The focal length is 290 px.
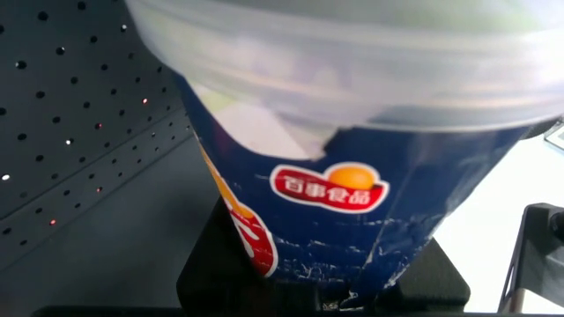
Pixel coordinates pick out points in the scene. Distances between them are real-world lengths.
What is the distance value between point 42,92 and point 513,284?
1.986 feet

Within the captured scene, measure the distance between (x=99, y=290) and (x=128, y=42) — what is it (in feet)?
0.700

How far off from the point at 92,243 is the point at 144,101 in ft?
0.474

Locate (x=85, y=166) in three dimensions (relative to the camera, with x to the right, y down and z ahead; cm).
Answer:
(-17.8, 0.3, 26.2)

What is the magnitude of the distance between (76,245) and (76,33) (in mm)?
189

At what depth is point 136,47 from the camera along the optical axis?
24.4 centimetres

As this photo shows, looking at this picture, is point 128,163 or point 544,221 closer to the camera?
point 128,163

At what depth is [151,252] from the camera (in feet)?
0.927

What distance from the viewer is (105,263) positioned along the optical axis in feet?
0.876

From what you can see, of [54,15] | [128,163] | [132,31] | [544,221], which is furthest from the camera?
[544,221]

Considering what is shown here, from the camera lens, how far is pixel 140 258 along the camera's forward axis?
27.7 centimetres

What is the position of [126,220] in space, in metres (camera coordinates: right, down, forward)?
(-0.159, 0.058, 0.297)

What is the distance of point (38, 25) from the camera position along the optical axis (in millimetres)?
178

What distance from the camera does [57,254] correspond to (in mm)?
263

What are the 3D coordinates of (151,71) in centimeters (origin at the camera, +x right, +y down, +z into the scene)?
(-12.3, -8.6, 27.2)

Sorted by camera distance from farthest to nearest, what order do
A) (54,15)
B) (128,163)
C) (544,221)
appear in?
1. (544,221)
2. (128,163)
3. (54,15)

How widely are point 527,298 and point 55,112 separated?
603mm

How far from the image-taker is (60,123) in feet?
0.725

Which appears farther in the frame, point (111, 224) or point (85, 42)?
point (111, 224)

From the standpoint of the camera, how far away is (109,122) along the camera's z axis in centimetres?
26.1

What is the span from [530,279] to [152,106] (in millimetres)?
572

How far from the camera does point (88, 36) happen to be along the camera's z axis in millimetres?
206

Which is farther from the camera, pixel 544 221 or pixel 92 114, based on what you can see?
pixel 544 221
